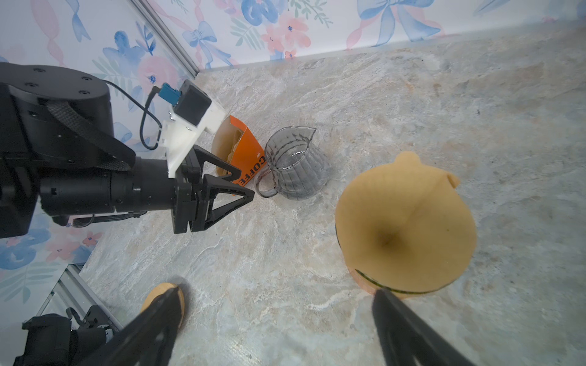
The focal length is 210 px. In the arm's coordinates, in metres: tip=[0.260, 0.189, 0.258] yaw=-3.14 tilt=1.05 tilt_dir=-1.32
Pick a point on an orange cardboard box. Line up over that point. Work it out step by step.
Orange cardboard box: pixel (236, 148)
Where the gripper would land: (343, 306)
Gap right in the image: about -0.135 m
Gap up in the image: about 0.232 m
Image right, in the arm's axes = (cos(yaw), sin(yaw)) = (cos(-3.14), sin(-3.14)) = (-1.000, -0.002)
Image up, in the arm's axes = (-sin(yaw), cos(yaw)) = (0.002, -1.000)
Move = gap right * image right + gap up * image up = -0.135 * (-1.000, -0.002) + 0.232 * (0.002, -1.000) = (0.135, -0.232) m
New position = tip + move = (0.260, 0.189) + (0.135, -0.232) = (0.395, -0.043) m
Distance to move = sqrt(0.135^2 + (-0.232)^2) = 0.268 m
Already lined up (within 0.02 m)? 0.268 >= 0.02, so no
